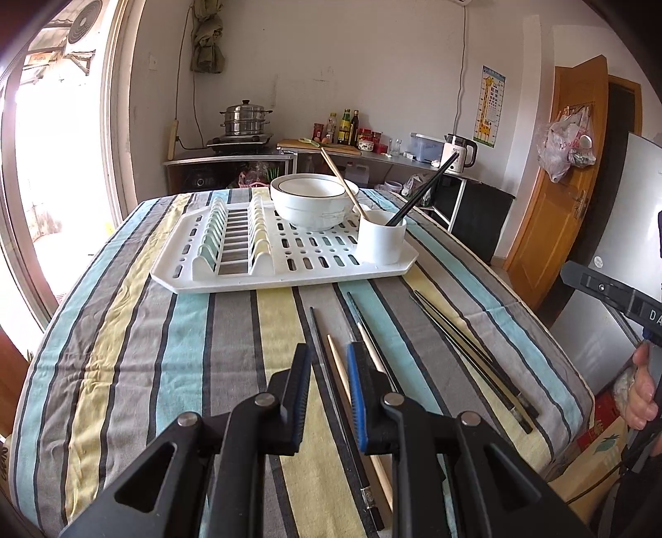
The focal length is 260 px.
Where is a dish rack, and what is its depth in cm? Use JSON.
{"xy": [219, 247], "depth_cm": 36.1}
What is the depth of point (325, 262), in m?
0.36
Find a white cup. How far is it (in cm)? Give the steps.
Pixel: (380, 243)
Edge pixels: (358, 234), (403, 241)
Size in the image = √((403 - 358)² + (241 - 234)²) = 46 px
Physical size ≈ 6.5 cm
Depth = focal length × physical size / size in the image = 260 × 6.5 / 46 = 36.7 cm
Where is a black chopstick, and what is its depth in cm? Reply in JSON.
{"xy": [426, 187], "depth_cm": 34.3}
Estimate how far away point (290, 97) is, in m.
1.32
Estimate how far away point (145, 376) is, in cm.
18.3
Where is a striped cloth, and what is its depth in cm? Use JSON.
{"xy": [129, 354], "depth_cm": 19.7}
